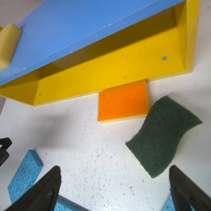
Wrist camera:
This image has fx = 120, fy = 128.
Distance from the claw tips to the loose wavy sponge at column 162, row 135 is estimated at 12.2 centimetres.
